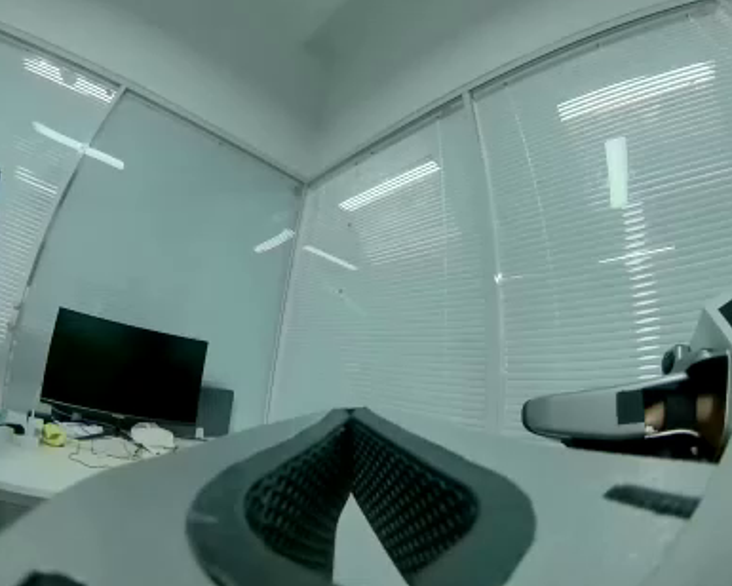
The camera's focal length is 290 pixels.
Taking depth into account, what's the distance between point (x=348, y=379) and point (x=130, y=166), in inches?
Around 58.1 in.
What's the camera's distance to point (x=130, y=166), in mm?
Around 1077 mm.
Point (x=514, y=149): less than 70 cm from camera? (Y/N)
N.
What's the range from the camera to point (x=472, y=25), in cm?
Around 123.8 cm.
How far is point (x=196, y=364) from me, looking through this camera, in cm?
Around 108.6 cm.
